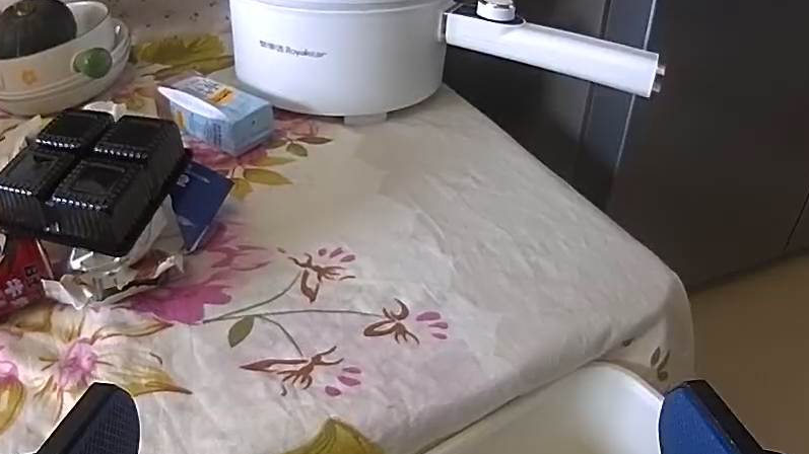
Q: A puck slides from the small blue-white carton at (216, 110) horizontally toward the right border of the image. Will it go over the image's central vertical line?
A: yes
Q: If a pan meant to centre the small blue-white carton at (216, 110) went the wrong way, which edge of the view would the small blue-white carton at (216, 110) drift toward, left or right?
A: left
